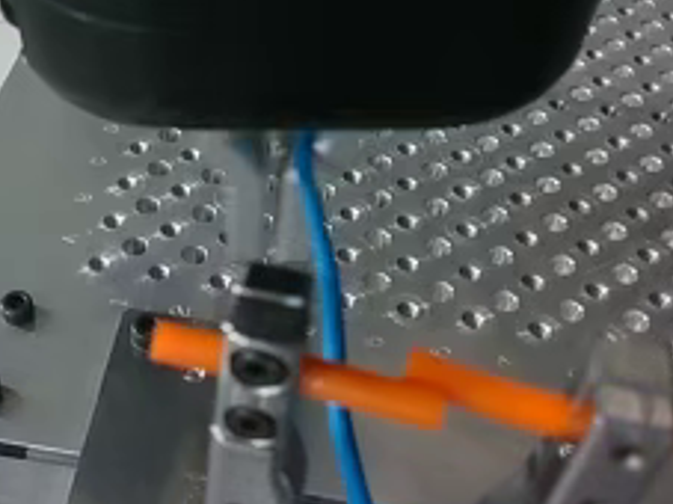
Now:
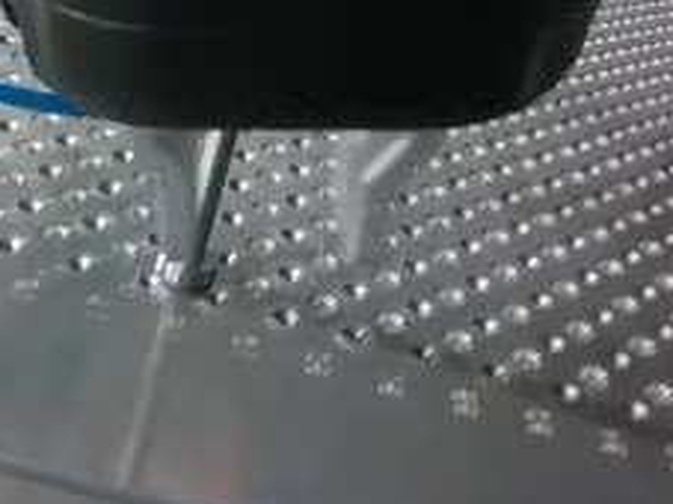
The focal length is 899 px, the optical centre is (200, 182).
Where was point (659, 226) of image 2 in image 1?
out of view
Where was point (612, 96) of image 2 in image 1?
out of view
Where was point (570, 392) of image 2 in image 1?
out of view
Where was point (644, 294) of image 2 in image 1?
out of view
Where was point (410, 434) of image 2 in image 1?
out of view
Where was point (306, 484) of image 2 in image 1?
out of view
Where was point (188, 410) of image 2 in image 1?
out of view
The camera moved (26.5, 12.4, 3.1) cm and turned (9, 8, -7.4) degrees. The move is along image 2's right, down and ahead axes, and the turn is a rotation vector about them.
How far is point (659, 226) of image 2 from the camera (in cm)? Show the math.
Same point in image 1: out of view, so can't triangulate
Depth ≈ 34.1 cm
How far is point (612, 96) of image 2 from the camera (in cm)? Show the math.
Same point in image 1: out of view, so can't triangulate
Depth ≈ 44.3 cm
